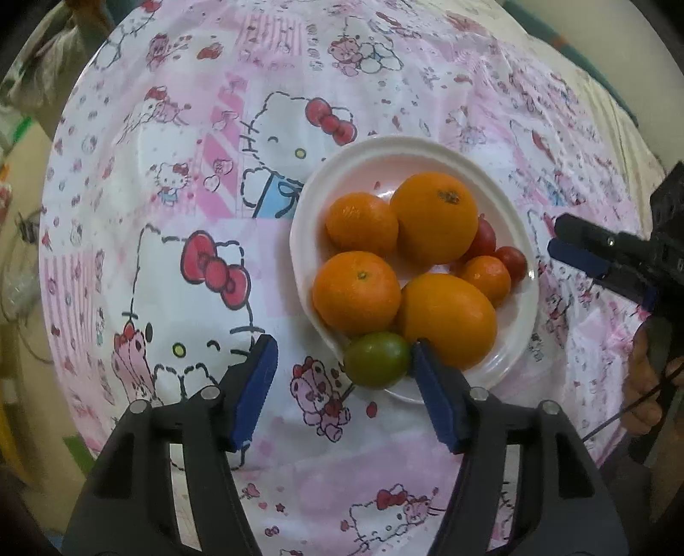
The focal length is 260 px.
Find the distance between the surface at (505, 184) and the camera. In mm, please. Roughly is fine. Tell me briefly. Answer: 222mm from the camera.
Out of the surface at (539, 142) and the surface at (199, 148), which one is the farther away? Tell me briefly. Answer: Looks like the surface at (539, 142).
camera to the surface at (287, 131) longer than camera to the surface at (376, 470)? Answer: Yes
How far from the camera would you say the surface at (154, 228) is in mm? Roughly is fine. Tell me briefly. Answer: The depth is 117mm.
From the camera, how far is the surface at (348, 256) in mm? Roughly is fine. Tell me briefly. Answer: I'd say 129mm.
